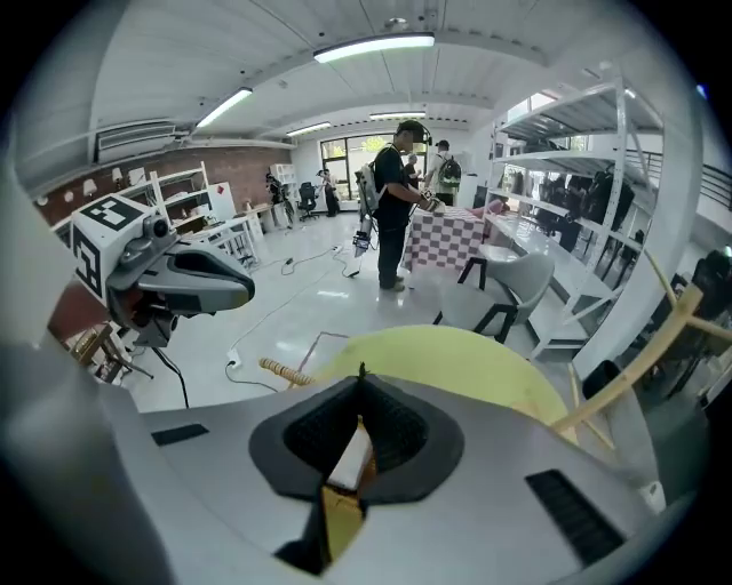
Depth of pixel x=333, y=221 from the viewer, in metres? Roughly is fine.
4.7 m
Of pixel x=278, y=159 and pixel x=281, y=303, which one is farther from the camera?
pixel x=278, y=159
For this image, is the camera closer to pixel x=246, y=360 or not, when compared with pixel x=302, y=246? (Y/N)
Y
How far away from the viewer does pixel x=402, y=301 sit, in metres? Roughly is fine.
1.7 m
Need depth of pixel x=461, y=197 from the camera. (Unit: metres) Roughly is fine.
4.3 m
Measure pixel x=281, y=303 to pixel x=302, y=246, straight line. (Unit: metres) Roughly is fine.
1.7 m
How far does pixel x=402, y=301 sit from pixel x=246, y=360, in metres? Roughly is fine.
1.5 m
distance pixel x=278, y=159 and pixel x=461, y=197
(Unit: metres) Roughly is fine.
5.8 m
